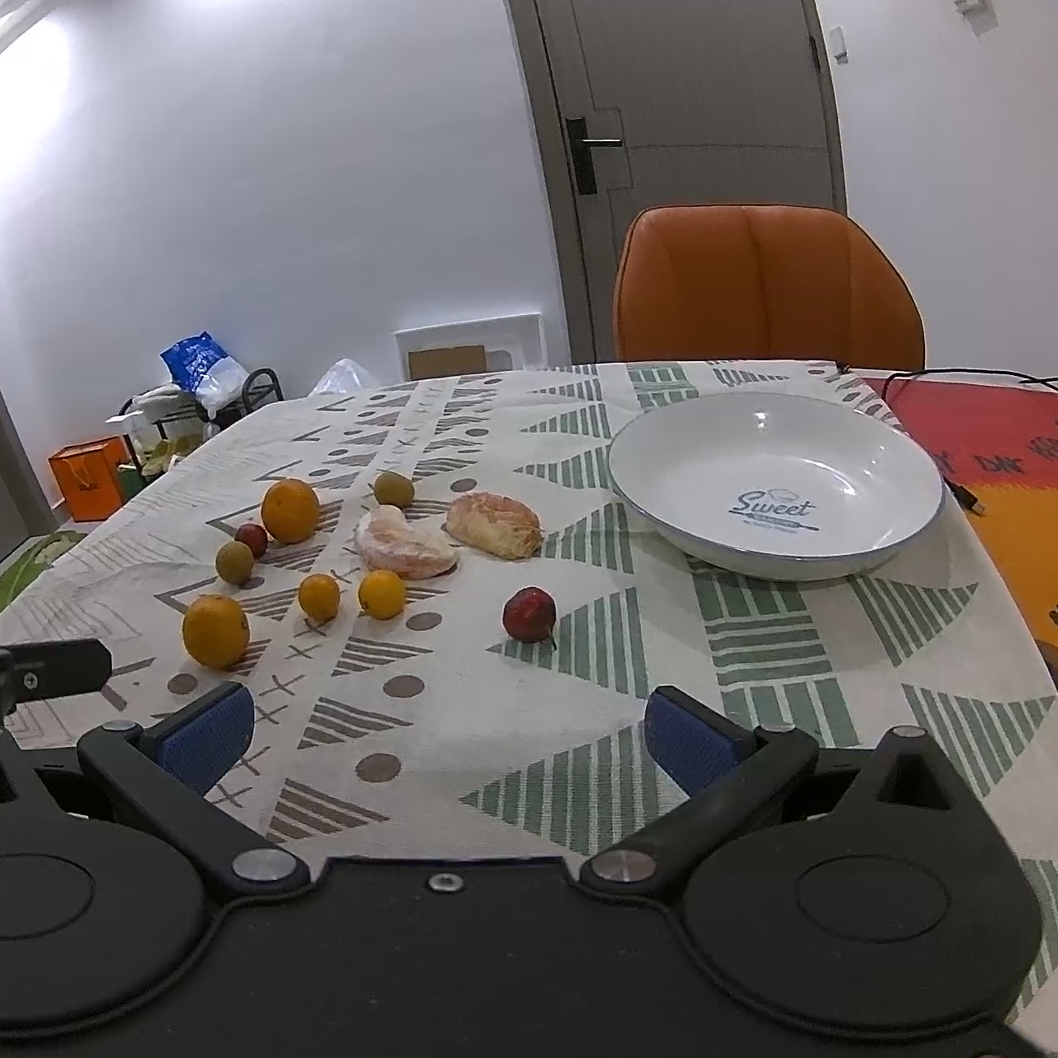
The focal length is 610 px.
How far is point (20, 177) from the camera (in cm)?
176.5
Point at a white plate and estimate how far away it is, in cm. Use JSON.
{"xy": [758, 483], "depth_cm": 35.4}
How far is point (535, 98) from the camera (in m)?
1.377
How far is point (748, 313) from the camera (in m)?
0.761
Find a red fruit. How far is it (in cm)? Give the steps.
Location: (531, 613)
Endpoints: (529, 587), (529, 642)
Apparent size = 642 - 587 = 55 px
Physical size ≈ 2.5 cm
Distance = focal length · physical size / apparent size = 610 · 2.5 / 55 = 27.7 cm
